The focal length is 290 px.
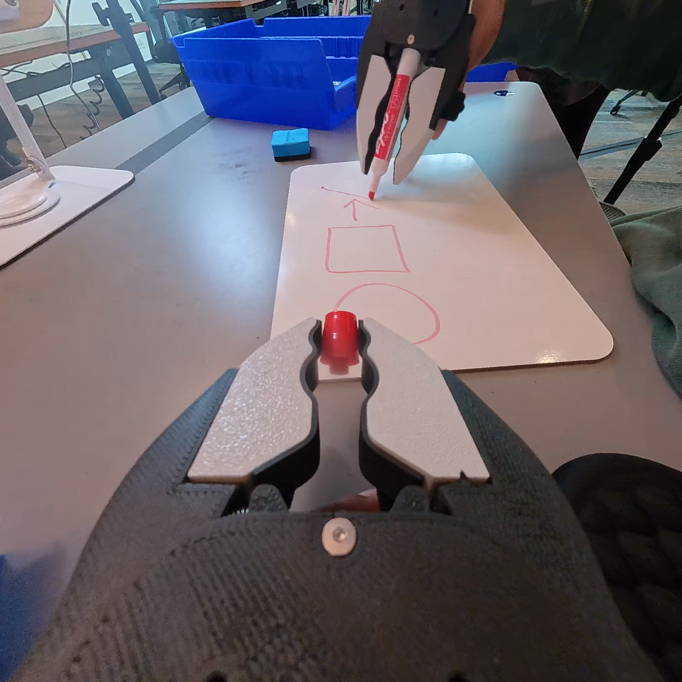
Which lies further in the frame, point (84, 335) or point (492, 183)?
point (492, 183)

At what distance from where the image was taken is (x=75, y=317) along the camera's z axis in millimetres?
233

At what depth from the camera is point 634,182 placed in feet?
5.36

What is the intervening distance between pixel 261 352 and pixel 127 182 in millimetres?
426

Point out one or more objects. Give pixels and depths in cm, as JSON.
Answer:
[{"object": "whiteboard", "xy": [479, 280], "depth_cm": 23.1}, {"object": "red marker cap", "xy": [339, 332], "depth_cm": 12.9}, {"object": "blue bin", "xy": [265, 70], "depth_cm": 42.3}, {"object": "blue eraser", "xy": [290, 144], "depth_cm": 38.0}]

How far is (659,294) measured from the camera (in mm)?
194

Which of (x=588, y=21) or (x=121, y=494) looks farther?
(x=588, y=21)

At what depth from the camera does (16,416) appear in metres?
0.18

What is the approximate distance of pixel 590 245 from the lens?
0.25 meters

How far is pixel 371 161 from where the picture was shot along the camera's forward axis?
0.31 m

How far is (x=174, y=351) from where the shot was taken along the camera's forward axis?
0.21 m

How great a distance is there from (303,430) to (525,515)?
0.167 ft

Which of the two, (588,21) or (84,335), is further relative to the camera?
(588,21)

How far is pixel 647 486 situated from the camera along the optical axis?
0.409 ft

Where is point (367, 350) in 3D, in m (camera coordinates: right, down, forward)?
(0.010, 0.003, 0.104)

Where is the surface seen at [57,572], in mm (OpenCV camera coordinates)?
(-131, 107, 132)

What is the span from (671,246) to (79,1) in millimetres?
6338

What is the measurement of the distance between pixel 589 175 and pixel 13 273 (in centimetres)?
255.5
